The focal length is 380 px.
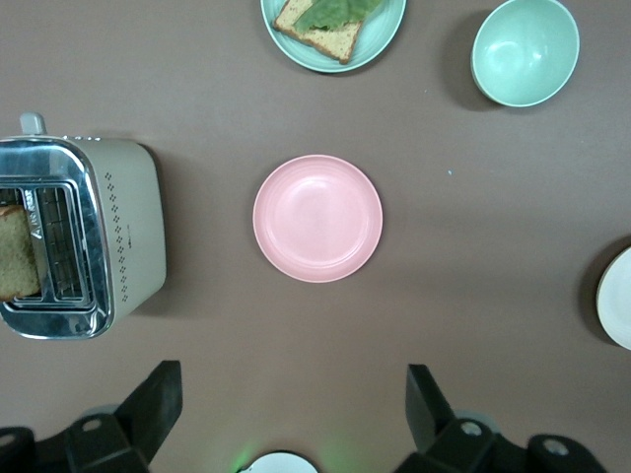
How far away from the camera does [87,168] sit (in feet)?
1.415

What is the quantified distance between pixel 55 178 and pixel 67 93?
9.34 inches

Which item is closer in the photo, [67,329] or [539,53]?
[67,329]

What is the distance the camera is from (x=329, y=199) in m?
0.600

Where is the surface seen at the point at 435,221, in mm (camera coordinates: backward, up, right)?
(-599, 31, 183)

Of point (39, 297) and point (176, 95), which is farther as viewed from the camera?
point (176, 95)

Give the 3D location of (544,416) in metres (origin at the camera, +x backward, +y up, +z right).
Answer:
(-0.661, -0.307, 0.395)

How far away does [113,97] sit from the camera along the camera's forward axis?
0.580 metres

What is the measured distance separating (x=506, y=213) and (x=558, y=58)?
0.724ft

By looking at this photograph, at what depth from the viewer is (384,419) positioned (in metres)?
0.679

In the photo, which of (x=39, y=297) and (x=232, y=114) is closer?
(x=39, y=297)

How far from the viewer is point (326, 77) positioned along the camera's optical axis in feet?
1.838

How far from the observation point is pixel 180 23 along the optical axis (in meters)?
0.553

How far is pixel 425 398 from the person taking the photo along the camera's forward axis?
12.4 centimetres

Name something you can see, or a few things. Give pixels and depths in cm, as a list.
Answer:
- pink plate [317, 218]: 60.7 cm

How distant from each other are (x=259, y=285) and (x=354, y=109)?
12.47 inches

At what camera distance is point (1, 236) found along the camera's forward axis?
42.3 cm

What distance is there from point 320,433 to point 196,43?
680 millimetres
